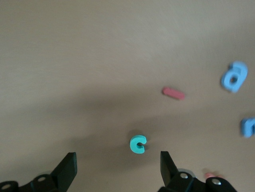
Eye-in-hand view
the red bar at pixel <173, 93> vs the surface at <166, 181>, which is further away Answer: red bar at pixel <173, 93>
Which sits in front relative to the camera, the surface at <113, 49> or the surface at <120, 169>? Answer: surface at <113, 49>
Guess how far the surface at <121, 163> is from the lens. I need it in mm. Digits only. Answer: 229
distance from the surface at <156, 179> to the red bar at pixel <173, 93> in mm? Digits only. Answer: 134
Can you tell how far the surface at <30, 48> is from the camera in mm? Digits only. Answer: 199
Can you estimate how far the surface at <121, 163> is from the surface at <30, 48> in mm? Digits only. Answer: 201
